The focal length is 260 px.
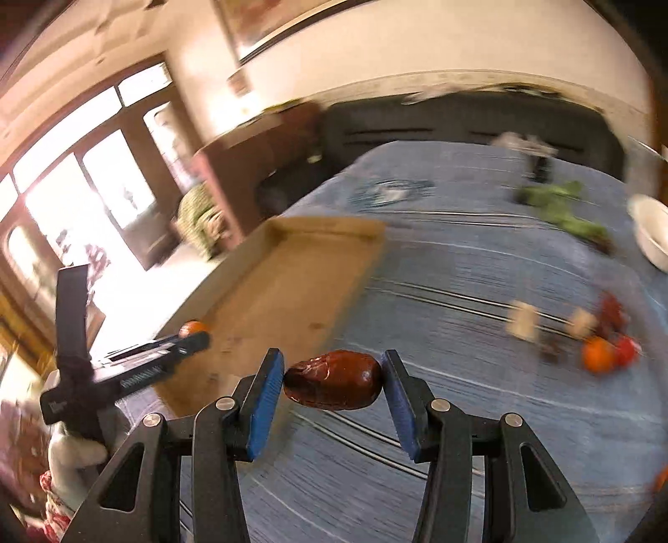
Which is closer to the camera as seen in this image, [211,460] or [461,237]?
[211,460]

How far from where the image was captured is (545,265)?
0.711ft

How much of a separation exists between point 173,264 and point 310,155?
77.39 inches

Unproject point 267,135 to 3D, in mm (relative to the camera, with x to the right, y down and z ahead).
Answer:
(-399, -981, 1399)

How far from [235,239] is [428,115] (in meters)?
1.49

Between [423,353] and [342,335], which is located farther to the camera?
[342,335]

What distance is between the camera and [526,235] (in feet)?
0.84

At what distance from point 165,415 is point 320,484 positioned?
18.6cm

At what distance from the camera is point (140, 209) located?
243.8 centimetres

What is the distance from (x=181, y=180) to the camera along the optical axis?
2727mm

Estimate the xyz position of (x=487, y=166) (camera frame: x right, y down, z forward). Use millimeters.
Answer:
(333, -259, 424)

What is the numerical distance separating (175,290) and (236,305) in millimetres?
2179

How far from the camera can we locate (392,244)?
324 millimetres

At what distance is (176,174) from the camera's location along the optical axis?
8.690 feet

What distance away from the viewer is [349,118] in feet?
4.50

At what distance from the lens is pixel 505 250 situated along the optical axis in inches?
9.93

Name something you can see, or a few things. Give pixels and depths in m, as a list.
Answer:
- dark red-brown date (334, 379): 0.103 m
- blue plaid tablecloth (478, 376): 0.177 m

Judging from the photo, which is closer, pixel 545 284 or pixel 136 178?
pixel 545 284
